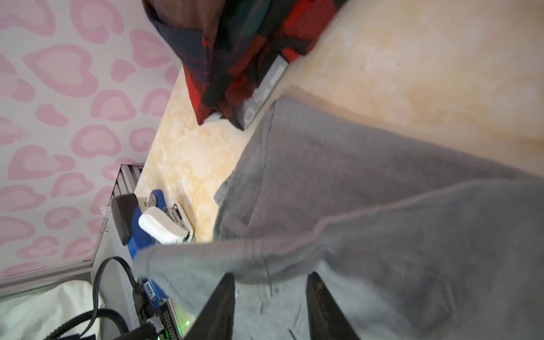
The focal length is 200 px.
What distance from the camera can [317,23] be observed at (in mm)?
150

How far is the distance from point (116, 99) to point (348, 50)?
38.8 centimetres

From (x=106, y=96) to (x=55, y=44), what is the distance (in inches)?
3.21

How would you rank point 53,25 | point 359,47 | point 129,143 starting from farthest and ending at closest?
point 129,143, point 53,25, point 359,47

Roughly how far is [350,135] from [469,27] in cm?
8.1

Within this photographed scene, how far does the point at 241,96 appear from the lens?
7.36 inches

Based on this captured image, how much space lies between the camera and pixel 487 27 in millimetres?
108

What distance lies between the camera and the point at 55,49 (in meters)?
0.27

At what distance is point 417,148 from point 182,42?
156 mm

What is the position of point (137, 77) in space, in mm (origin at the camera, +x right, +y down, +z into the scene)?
(-238, -153, 346)

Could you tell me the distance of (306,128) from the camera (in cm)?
14.6

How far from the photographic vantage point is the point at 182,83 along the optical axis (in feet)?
0.96

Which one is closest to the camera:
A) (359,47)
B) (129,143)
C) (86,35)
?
(359,47)

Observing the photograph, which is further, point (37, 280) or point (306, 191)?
point (37, 280)

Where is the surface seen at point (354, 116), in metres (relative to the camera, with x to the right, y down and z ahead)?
(0.059, -0.036, 0.145)

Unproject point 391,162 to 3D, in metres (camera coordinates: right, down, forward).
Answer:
(0.072, -0.004, 0.121)

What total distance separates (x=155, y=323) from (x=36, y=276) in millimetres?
413

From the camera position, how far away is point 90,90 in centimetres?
31.8

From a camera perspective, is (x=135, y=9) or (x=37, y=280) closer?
(x=135, y=9)

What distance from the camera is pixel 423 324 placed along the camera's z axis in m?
0.10

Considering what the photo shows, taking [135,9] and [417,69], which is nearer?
[417,69]

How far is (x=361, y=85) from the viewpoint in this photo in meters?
0.14

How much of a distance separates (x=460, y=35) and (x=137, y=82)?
0.43m
